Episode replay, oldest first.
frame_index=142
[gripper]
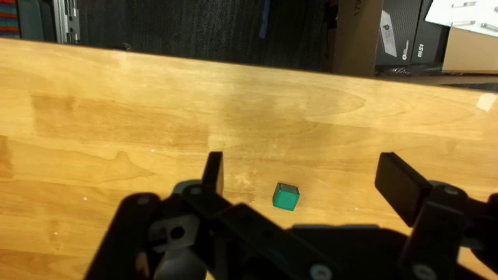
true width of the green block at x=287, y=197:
4.0 centimetres.
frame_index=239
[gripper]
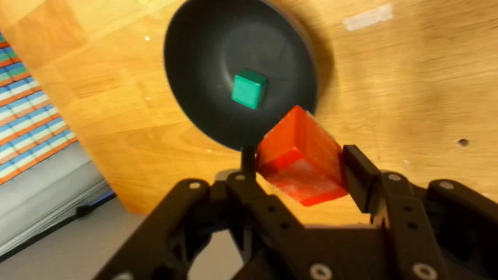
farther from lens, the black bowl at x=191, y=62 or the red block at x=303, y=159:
The black bowl.
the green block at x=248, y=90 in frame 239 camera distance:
33.5 centimetres.
